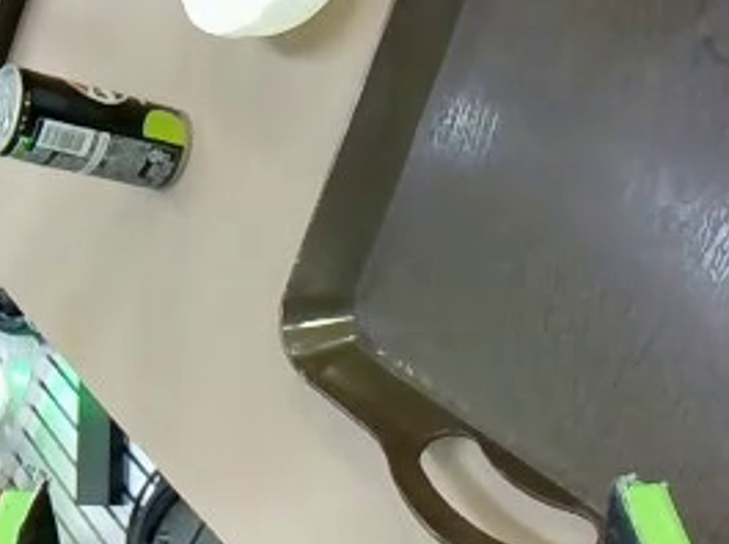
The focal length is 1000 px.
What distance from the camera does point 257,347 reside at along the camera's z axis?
0.508 m

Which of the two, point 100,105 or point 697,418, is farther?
point 100,105

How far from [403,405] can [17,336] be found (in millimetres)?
706

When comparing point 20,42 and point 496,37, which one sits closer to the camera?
point 496,37

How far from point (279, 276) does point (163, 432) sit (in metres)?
0.128

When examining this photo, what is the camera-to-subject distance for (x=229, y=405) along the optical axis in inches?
20.41

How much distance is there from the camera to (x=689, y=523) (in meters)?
0.323

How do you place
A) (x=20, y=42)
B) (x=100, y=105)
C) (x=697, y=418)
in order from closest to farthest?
1. (x=697, y=418)
2. (x=100, y=105)
3. (x=20, y=42)

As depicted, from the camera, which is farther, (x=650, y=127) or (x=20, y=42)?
(x=20, y=42)

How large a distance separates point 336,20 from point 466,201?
5.53 inches

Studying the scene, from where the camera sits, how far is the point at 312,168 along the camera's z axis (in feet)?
1.628

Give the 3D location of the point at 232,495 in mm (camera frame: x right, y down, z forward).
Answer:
(-67, 116, 504)

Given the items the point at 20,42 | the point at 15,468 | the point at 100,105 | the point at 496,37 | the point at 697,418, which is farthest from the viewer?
the point at 15,468

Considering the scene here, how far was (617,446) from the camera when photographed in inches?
13.75

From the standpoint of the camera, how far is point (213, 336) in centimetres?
53.9

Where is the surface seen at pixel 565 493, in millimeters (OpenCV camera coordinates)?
(75, 83, 362)

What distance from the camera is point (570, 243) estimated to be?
376mm

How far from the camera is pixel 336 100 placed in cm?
49.0

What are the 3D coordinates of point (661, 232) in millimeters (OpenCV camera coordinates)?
(107, -14, 348)

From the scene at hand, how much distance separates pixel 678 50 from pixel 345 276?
0.182m

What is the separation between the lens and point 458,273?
16.38 inches

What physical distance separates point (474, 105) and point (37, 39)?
493 mm

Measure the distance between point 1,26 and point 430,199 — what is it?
53.4 centimetres
